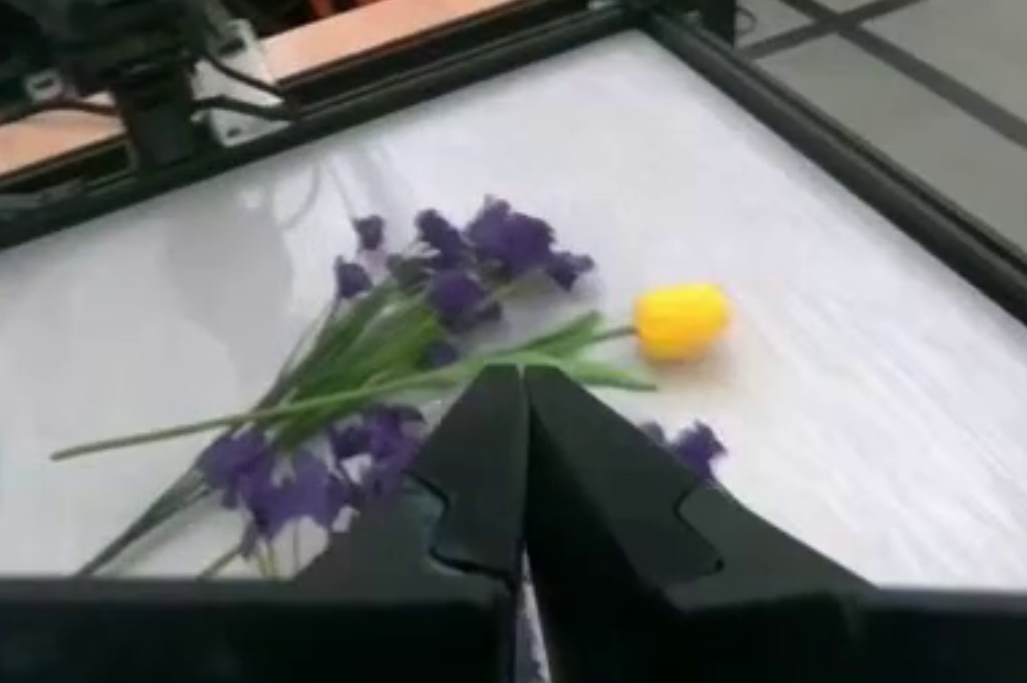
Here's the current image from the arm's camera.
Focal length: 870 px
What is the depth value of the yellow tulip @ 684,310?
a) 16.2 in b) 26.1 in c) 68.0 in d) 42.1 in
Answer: a
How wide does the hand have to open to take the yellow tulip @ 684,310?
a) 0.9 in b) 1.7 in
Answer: b
